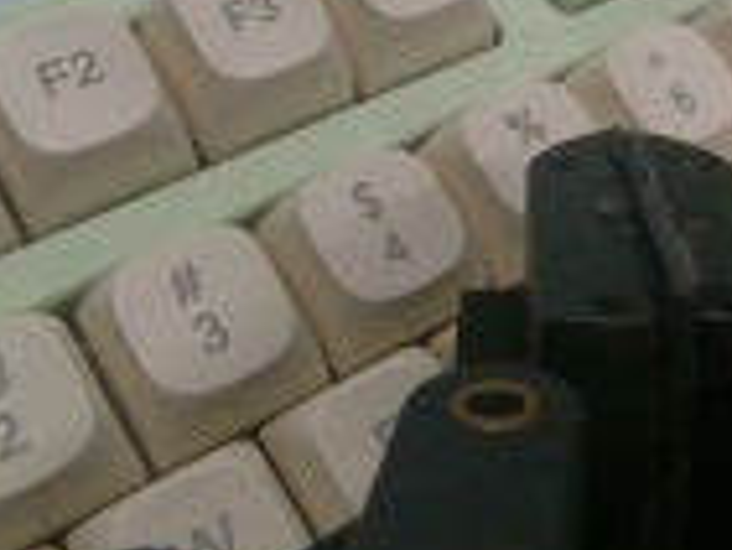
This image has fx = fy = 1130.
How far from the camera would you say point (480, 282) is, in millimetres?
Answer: Roughly 112 mm.
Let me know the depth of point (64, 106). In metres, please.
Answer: Maybe 0.109 m.
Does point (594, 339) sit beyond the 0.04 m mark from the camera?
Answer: Yes
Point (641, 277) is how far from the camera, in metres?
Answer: Close to 0.078 m.
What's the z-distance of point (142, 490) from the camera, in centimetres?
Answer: Approximately 9.8 cm.
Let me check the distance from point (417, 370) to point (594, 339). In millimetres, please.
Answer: It comes to 33 mm.
